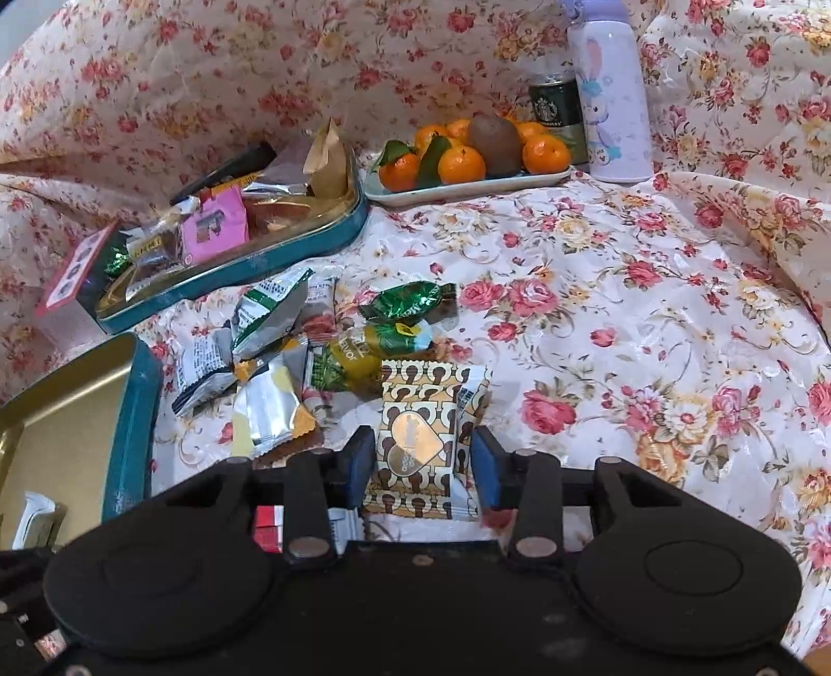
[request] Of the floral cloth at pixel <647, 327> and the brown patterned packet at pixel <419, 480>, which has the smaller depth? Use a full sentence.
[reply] Between the floral cloth at pixel <647, 327> and the brown patterned packet at pixel <419, 480>, the lens is nearest to the brown patterned packet.
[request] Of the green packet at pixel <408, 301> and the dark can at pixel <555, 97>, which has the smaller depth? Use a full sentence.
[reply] Between the green packet at pixel <408, 301> and the dark can at pixel <555, 97>, the lens is nearest to the green packet.
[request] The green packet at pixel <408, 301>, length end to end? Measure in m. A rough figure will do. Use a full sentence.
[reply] Physically, the green packet at pixel <408, 301> is about 0.06 m in length.
